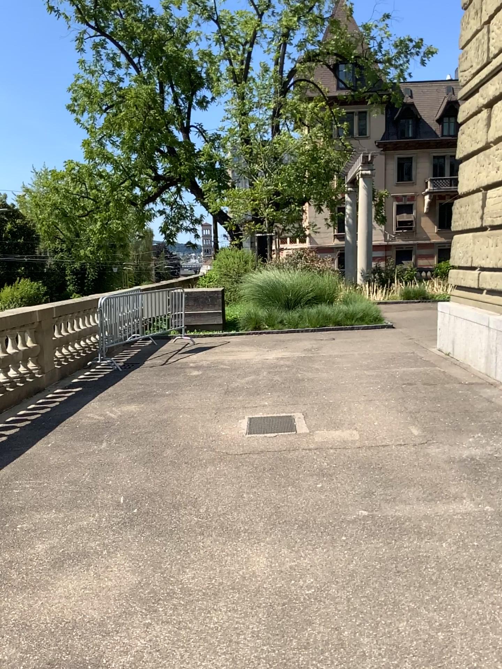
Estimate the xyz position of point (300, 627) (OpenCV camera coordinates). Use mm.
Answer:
(208, 1231, 2273)

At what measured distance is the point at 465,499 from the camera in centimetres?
333

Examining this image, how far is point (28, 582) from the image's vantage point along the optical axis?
9.00 ft

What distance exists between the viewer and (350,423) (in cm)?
495

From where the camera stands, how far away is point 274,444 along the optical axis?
4.64m

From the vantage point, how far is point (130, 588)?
2646mm

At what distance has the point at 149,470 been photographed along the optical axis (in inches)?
167

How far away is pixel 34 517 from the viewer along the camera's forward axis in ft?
11.2

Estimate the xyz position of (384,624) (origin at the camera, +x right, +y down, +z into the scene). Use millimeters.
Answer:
(549, 1216, 2264)

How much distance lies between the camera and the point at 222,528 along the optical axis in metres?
3.21

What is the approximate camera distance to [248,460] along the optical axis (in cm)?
430

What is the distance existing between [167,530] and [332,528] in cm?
95

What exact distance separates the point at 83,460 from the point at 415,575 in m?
2.83

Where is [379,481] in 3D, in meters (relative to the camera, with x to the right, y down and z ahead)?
(0.87, 1.03, 3.71)

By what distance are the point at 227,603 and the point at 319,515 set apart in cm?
96
